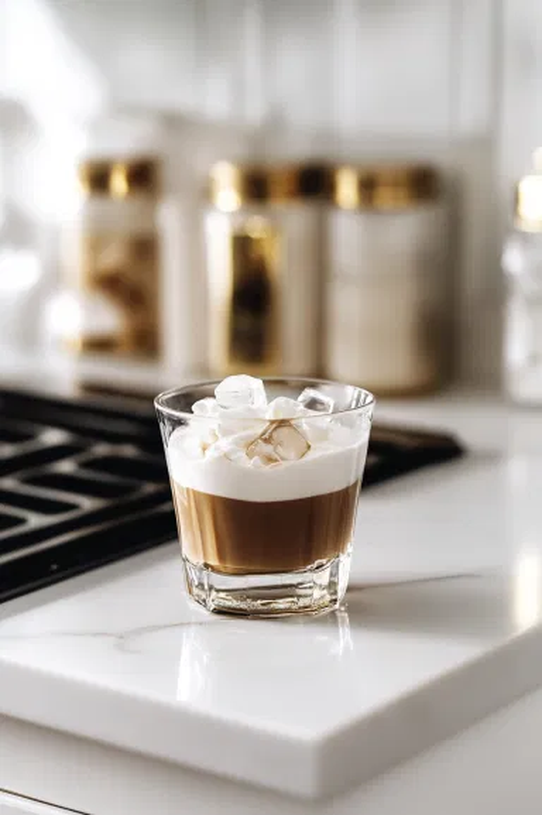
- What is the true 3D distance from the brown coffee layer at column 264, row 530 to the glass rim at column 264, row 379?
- 10.8 cm
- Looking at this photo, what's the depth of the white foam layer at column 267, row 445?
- The camera is 88.5 cm from the white foam layer at column 267, row 445.
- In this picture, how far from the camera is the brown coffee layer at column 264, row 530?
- About 88.7 cm from the camera.
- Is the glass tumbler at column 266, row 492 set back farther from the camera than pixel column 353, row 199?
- no
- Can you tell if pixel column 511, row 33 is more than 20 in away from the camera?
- yes
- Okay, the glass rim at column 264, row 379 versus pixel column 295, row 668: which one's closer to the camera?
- Closer: pixel column 295, row 668
